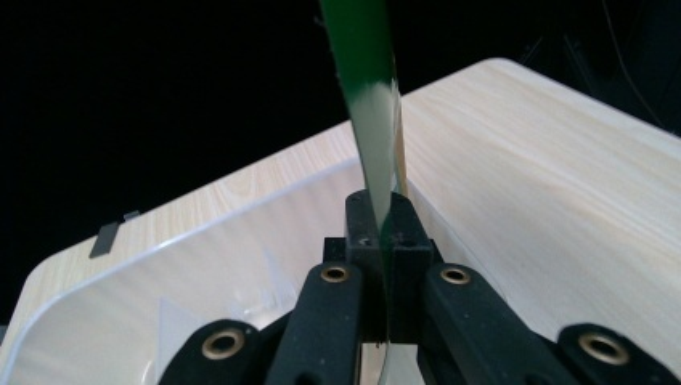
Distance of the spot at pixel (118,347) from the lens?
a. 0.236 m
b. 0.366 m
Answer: a.
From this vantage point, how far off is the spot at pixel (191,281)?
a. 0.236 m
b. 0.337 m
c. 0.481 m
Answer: a.
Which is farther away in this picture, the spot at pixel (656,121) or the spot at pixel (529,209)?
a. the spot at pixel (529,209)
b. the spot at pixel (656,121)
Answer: b.
